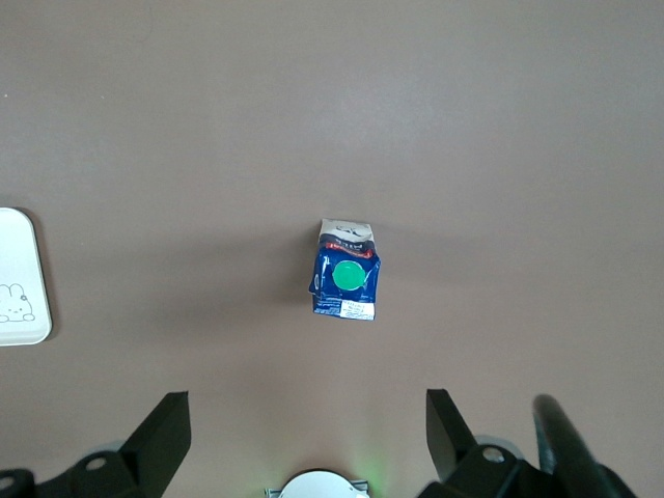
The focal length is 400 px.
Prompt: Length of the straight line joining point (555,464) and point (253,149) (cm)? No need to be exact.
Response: 55 centimeters

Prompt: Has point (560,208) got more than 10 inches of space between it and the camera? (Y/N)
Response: Y

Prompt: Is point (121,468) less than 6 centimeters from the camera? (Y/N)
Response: N

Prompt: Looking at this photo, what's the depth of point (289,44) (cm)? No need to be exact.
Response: 57 centimeters

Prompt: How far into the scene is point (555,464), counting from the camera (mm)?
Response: 137 millimeters

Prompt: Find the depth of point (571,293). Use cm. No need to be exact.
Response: 67 centimeters

